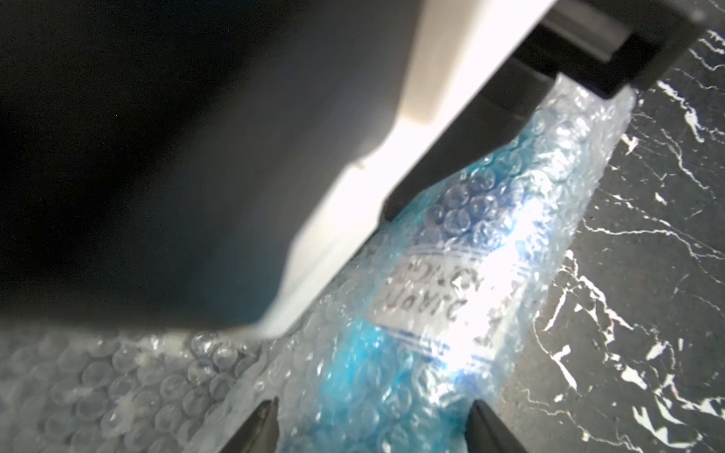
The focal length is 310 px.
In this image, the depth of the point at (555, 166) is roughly 101 mm.
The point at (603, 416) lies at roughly 144 mm from the camera.
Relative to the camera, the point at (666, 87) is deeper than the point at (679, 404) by 38 mm.
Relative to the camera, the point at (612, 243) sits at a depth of 163 mm.
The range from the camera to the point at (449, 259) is 92 mm.
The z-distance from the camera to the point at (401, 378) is 83 mm.
